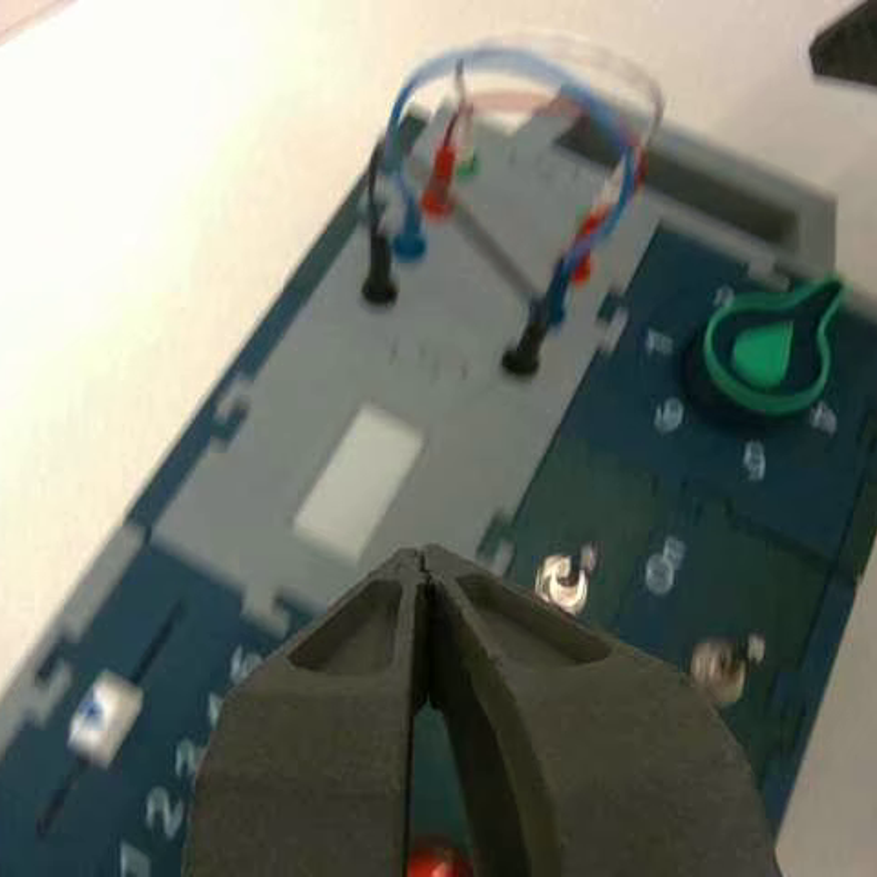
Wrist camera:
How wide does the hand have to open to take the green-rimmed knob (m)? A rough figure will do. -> 0.04
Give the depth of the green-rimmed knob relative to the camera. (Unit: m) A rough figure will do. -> 0.26
